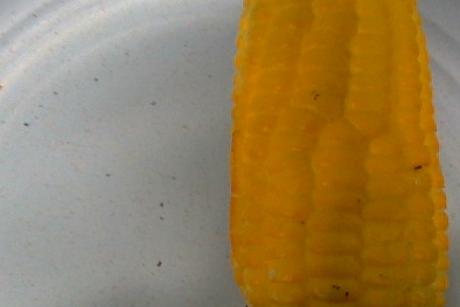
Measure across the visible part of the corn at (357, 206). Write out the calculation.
True size ≈ 3.9 cm
Endpoints: (231, 206), (444, 206)
Size in the image = 444 - 231 = 213 px
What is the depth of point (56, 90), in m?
0.133
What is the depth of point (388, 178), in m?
0.078
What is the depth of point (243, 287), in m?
0.086
